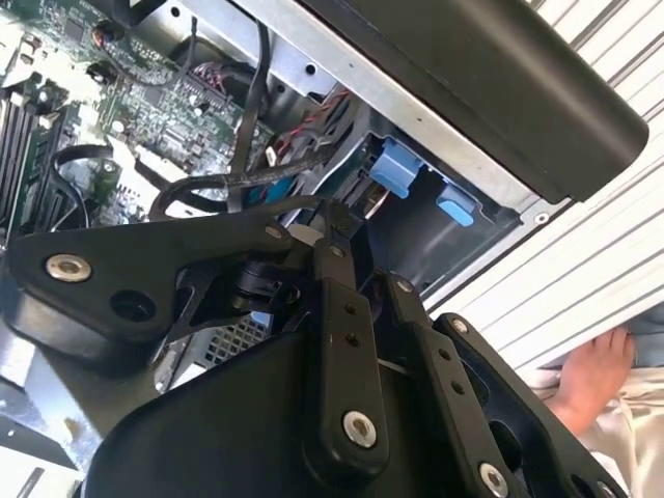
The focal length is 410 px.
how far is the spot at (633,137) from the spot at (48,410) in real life 17.4 cm.
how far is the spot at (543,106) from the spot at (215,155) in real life 24.3 cm.
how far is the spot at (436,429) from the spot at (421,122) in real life 9.7 cm.
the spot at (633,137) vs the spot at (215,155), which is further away The spot at (215,155).
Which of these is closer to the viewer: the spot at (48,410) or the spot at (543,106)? The spot at (48,410).
